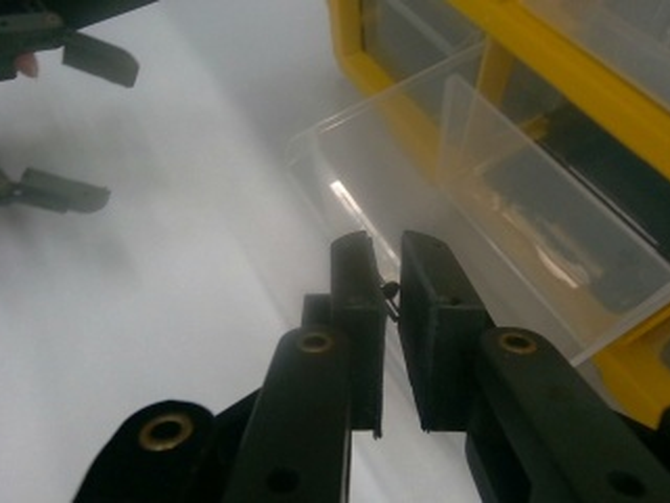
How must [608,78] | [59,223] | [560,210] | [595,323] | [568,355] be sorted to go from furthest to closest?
1. [59,223]
2. [568,355]
3. [595,323]
4. [560,210]
5. [608,78]

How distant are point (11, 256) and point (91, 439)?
0.432 feet

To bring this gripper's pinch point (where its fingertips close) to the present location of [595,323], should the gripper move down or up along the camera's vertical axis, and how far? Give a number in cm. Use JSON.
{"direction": "down", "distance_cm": 2.4}

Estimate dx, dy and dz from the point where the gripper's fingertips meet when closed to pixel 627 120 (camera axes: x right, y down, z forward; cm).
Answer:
(8.4, -5.1, 3.3)

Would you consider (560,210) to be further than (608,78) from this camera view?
Yes

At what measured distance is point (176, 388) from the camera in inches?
9.17

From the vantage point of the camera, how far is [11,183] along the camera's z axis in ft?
0.703

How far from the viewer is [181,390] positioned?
0.762 ft

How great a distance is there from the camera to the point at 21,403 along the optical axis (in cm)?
23.6

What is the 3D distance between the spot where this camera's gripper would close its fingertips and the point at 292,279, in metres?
0.149

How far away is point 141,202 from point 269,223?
8.7cm

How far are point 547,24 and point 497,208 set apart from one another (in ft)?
0.279

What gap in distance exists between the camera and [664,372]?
0.621 feet

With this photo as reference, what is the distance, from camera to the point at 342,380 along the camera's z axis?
6.6 cm

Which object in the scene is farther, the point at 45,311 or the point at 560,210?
the point at 45,311

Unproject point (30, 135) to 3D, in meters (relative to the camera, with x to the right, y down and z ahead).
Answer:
(-0.221, -0.084, 0.330)

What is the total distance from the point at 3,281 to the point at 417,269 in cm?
28.1

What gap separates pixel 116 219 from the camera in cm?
28.9

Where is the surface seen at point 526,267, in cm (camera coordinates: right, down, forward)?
(9.9, 0.8, 23.4)

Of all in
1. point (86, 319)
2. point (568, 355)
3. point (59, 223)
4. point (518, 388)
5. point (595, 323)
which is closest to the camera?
point (518, 388)

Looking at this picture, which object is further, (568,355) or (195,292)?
(195,292)

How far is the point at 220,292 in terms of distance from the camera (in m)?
0.258

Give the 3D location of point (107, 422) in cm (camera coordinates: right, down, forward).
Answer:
(-11.3, 8.5, 22.7)

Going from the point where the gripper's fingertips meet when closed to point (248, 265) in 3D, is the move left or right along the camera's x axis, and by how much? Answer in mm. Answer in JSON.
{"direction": "left", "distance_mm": 61}

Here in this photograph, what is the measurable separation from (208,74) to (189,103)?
32mm

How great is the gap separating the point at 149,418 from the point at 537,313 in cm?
21.4

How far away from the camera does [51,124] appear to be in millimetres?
334
